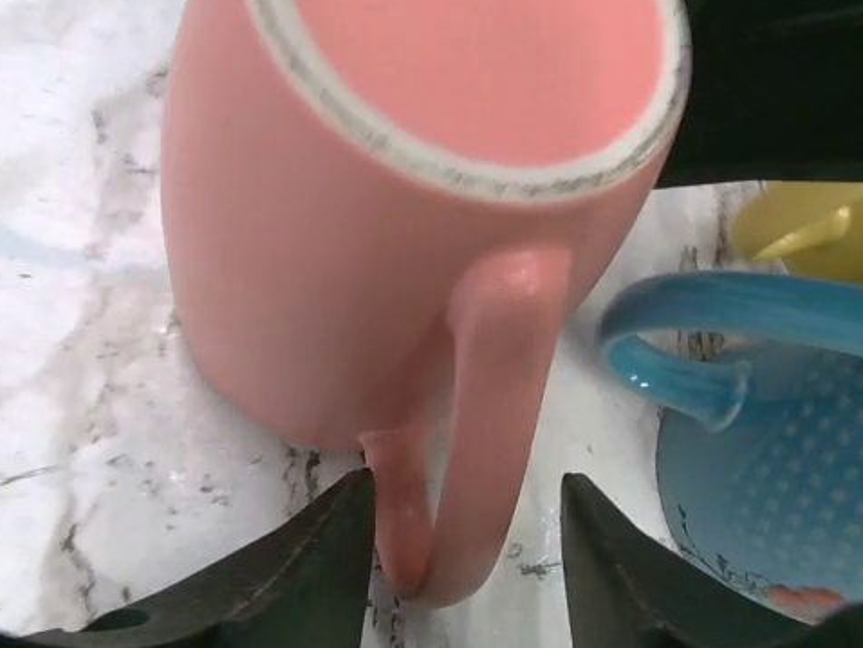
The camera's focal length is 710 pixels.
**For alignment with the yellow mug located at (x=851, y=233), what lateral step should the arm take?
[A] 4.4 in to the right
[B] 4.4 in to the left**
[A]

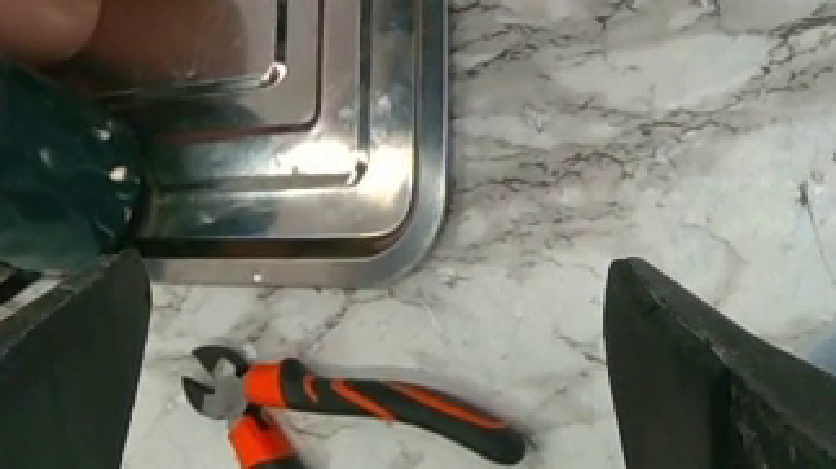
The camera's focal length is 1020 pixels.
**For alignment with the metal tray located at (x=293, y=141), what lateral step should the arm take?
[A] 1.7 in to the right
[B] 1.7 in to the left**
[B]

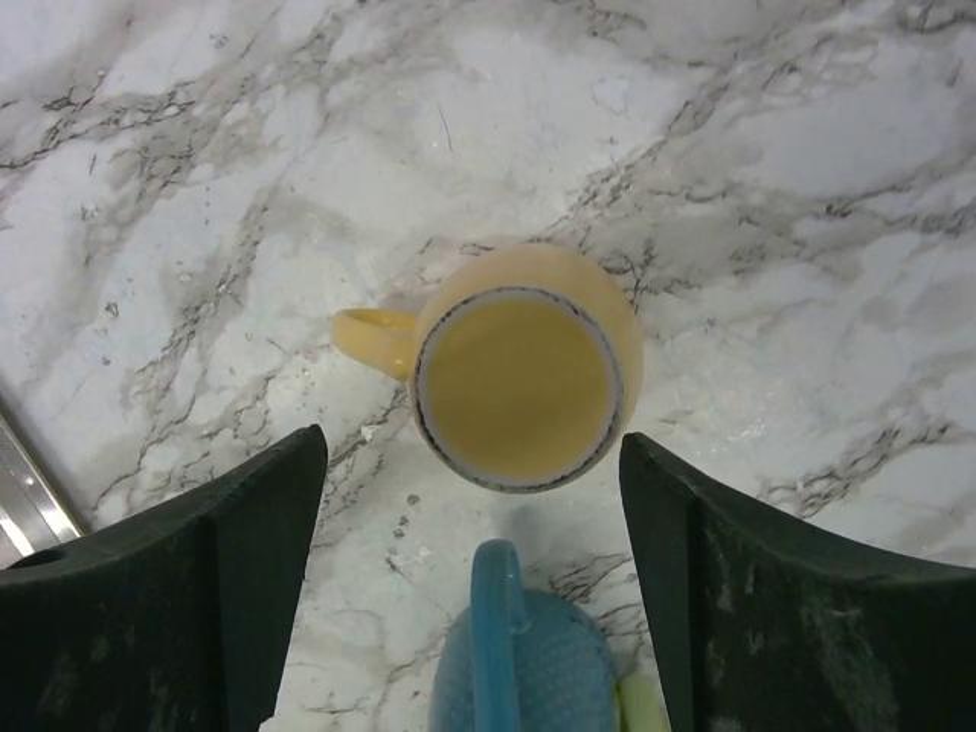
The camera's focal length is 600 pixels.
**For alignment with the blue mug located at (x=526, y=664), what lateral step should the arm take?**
0.7 in to the right

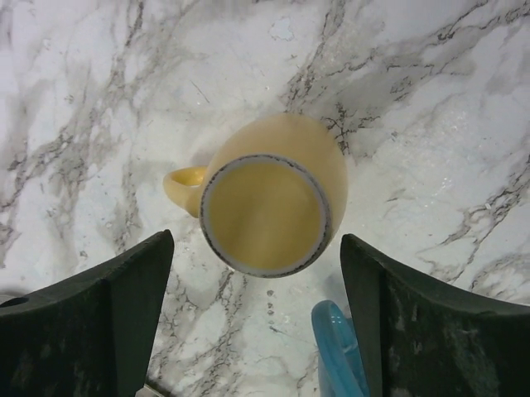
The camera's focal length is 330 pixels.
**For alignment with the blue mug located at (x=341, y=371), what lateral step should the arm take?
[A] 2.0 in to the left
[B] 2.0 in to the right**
[B]

